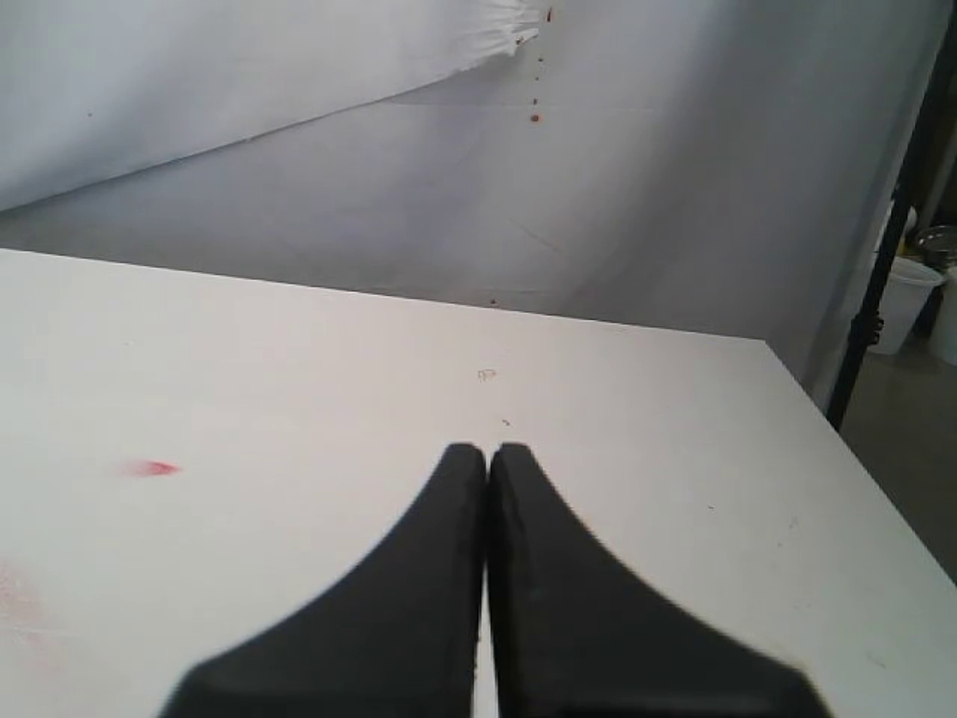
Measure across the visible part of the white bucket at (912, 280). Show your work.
Real size ≈ 32.1 cm
Edges: (892, 354), (920, 264)
Size in the image = √((920 − 892)² + (354 − 264)²) = 94 px
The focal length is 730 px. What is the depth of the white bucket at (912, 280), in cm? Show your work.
Distance from the camera = focal length × real size / size in the image = 730 × 32.1 / 94 = 249.3 cm
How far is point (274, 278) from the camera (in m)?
1.02
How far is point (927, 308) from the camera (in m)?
2.69
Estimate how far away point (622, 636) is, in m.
0.06
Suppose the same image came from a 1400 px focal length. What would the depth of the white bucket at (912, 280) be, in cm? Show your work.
Distance from the camera = focal length × real size / size in the image = 1400 × 32.1 / 94 = 478.1 cm
